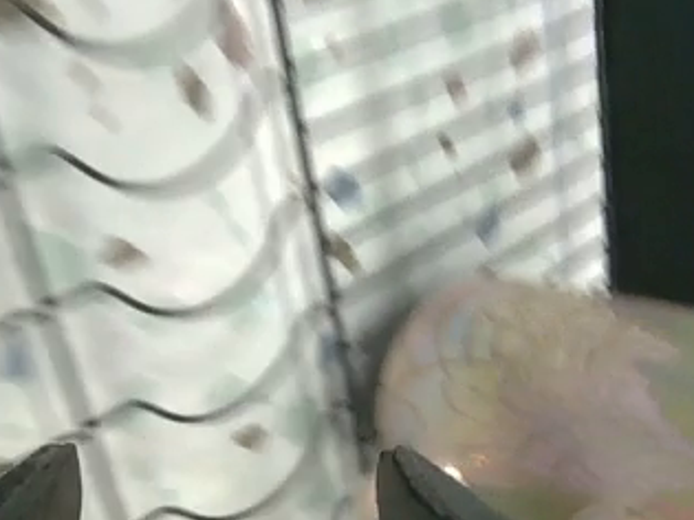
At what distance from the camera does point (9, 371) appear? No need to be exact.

~23 cm

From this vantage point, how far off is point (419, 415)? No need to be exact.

~29 cm

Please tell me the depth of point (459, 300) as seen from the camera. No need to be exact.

~30 cm

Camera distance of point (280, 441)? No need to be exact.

~30 cm

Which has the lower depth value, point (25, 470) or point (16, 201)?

point (25, 470)

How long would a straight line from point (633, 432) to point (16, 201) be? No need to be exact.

~17 cm

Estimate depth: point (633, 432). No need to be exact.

~23 cm

